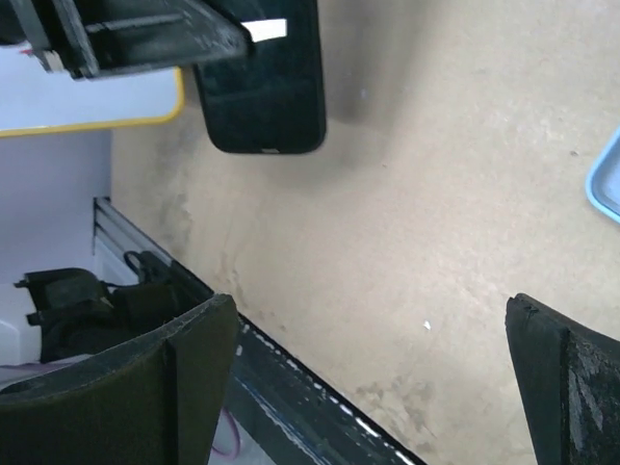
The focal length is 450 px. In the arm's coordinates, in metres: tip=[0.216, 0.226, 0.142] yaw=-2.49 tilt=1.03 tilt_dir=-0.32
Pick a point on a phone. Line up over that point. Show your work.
Phone: pixel (262, 93)
Where the gripper would land: (540, 266)
Error right in the image ≈ -0.138 m
Error up in the image ≈ 0.101 m
Image right, in the arm's axes = (cos(yaw), sin(yaw)) = (cos(-2.49), sin(-2.49)) = (-0.795, -0.606)
Image up, in the arm's axes = (-sin(yaw), cos(yaw)) = (0.606, -0.795)
Move = error right × image right + error up × image up = -0.138 × (-0.795, -0.606) + 0.101 × (0.606, -0.795) = (0.171, 0.003) m
New position = tip + move = (0.216, 0.226) + (0.171, 0.003) = (0.387, 0.229) m
Distance to move = √(0.171² + 0.003²) = 0.171 m
Lined up to begin with (within 0.02 m)? 0.171 ≥ 0.02, so no
